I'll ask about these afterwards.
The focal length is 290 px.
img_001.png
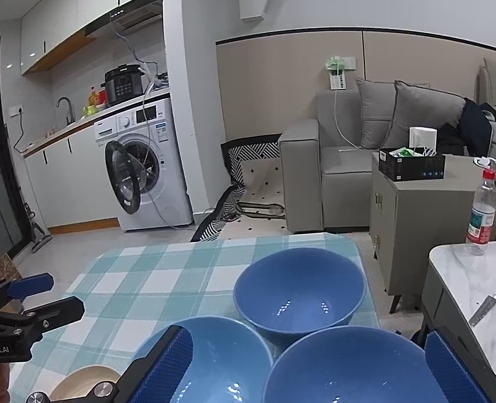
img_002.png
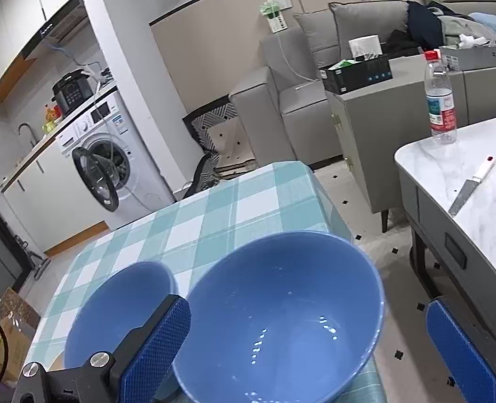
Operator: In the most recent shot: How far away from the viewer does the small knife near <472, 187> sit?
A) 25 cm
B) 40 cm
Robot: B) 40 cm
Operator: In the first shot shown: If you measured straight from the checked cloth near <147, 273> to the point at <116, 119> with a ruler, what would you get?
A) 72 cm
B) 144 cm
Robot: B) 144 cm
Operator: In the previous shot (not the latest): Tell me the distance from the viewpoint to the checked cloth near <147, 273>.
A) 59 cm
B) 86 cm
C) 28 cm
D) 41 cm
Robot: A) 59 cm
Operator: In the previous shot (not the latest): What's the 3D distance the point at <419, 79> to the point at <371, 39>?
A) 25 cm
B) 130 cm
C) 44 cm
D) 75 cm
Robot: C) 44 cm
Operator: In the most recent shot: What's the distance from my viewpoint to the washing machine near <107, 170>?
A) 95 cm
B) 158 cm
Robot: B) 158 cm
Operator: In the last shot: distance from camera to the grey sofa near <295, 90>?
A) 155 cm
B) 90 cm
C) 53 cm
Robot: A) 155 cm
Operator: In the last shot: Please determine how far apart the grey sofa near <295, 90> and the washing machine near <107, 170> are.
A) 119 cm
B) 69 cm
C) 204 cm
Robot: A) 119 cm
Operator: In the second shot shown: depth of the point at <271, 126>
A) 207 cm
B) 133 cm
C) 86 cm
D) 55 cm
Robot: B) 133 cm
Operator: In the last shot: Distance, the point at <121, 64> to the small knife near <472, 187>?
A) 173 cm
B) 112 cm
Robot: A) 173 cm
